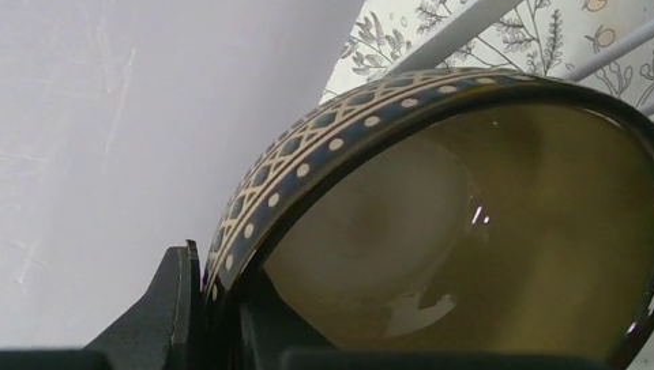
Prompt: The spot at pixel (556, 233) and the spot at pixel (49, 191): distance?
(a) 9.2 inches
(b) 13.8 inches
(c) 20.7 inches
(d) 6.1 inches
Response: b

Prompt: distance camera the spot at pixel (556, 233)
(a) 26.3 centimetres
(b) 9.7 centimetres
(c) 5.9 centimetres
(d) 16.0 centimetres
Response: d

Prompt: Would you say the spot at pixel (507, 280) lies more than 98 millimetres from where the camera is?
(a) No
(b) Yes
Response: b

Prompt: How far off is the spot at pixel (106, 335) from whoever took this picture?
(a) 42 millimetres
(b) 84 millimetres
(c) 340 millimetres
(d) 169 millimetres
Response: b

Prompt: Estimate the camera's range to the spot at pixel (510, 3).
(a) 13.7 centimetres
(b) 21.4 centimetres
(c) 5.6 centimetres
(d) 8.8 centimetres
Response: a

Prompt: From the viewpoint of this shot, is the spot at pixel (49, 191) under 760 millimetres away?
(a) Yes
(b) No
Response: a

